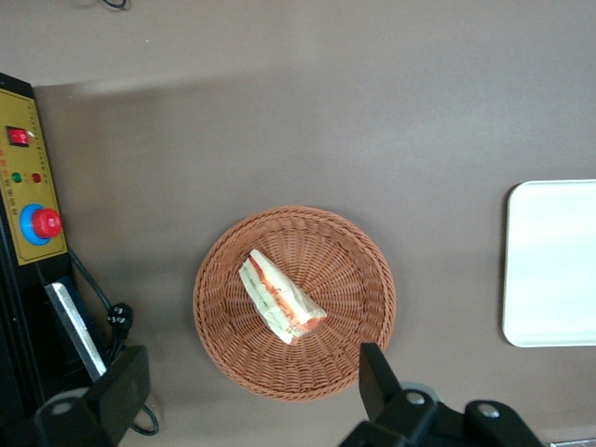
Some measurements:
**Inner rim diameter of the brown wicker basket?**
27.4 cm

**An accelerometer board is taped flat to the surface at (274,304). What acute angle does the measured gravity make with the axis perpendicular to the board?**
46°

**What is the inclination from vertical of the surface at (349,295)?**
89°

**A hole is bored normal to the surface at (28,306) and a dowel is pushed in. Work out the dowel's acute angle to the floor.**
3°

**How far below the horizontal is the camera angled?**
83°

